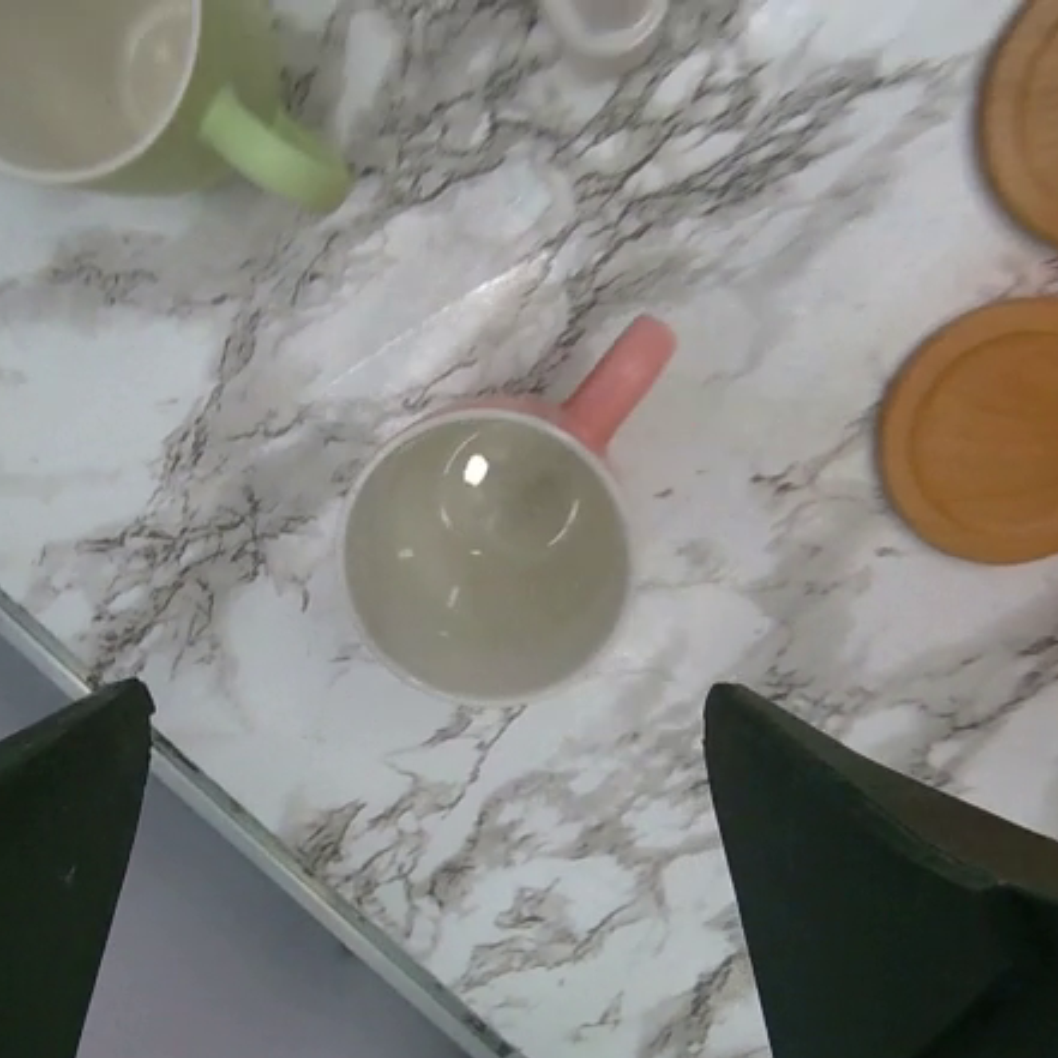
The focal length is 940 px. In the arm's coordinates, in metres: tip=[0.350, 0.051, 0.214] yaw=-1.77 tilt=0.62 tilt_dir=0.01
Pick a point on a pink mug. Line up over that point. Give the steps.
Pink mug: at (485, 521)
Where the gripper would land: (529, 492)
Error right in the picture ≈ -0.016 m
Error up in the picture ≈ -0.011 m
Picture right, in the arm's axes = (cos(yaw), sin(yaw)) = (cos(-1.77), sin(-1.77)) = (-0.198, -0.980)
Picture up, in the arm's axes = (-sin(yaw), cos(yaw)) = (0.980, -0.198)
Move = error right × picture right + error up × picture up = -0.016 × (-0.198, -0.980) + (-0.011) × (0.980, -0.198) = (-0.008, 0.018) m
Goal = tip + move = (0.350, 0.051) + (-0.008, 0.018) = (0.342, 0.069) m
Distance to move = √((-0.008)² + 0.018²) = 0.01970 m
Already lined up (within 0.02 m)? 0.01970 < 0.02, so yes
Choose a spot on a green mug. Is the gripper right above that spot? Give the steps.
Green mug: at (101, 94)
Where the gripper would land: (529, 492)
Error right in the picture ≈ -0.133 m
Error up in the picture ≈ 0.128 m
Picture right, in the arm's axes = (cos(yaw), sin(yaw)) = (cos(-1.77), sin(-1.77)) = (-0.198, -0.980)
Picture up, in the arm's axes = (-sin(yaw), cos(yaw)) = (0.980, -0.198)
Move = error right × picture right + error up × picture up = -0.133 × (-0.198, -0.980) + 0.128 × (0.980, -0.198) = (0.152, 0.105) m
Goal = tip + move = (0.350, 0.051) + (0.152, 0.105) = (0.502, 0.156) m
Distance to move = √(0.152² + 0.105²) = 0.185 m
Lined up (within 0.02 m)? 0.185 ≥ 0.02, so no
